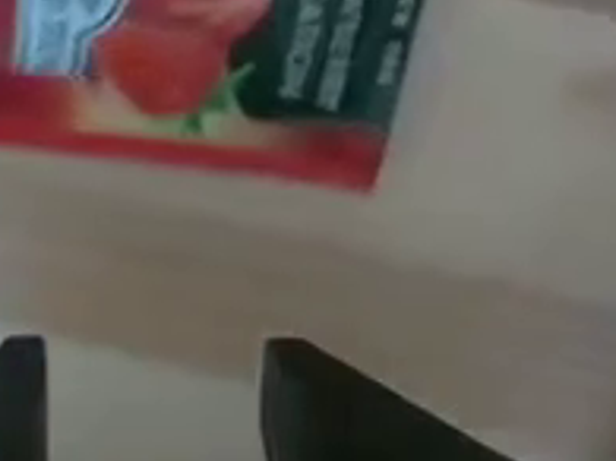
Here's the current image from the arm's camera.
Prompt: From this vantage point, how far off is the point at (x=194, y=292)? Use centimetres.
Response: 19.7 cm

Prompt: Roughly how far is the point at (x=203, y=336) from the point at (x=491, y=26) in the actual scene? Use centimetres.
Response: 7.8 cm

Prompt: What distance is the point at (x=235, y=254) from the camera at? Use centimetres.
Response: 19.4 cm

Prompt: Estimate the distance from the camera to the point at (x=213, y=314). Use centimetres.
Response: 20.0 cm

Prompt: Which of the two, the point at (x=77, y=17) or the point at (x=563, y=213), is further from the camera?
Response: The point at (x=563, y=213)

